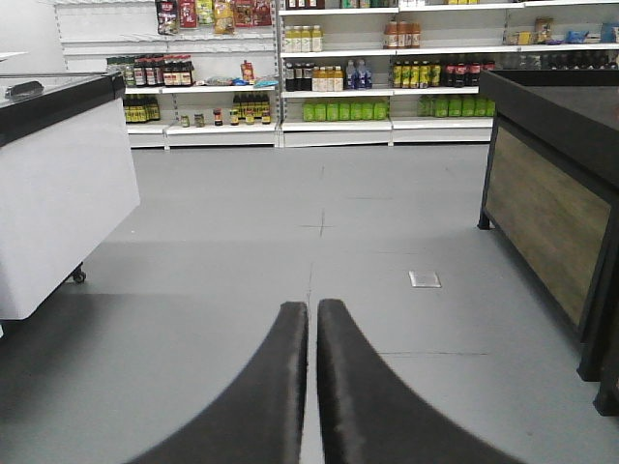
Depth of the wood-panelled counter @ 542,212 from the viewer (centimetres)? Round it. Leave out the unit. 168
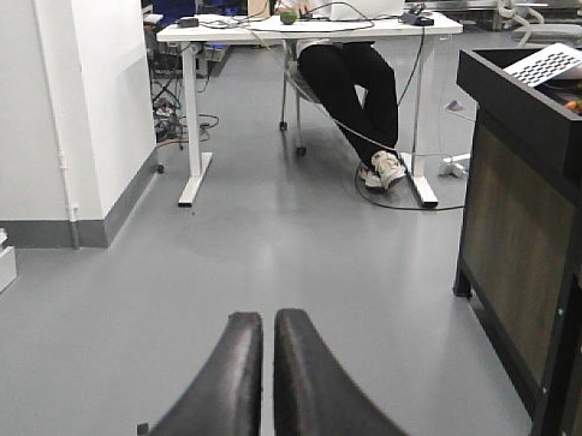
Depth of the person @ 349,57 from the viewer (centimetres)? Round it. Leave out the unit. 252
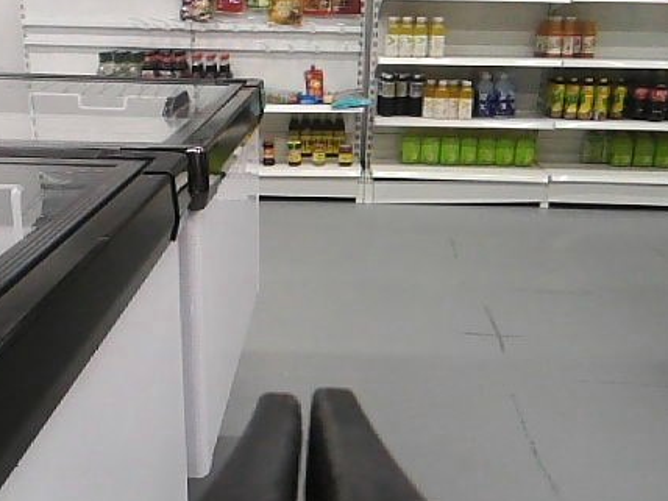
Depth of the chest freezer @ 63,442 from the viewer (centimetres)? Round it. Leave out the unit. 57
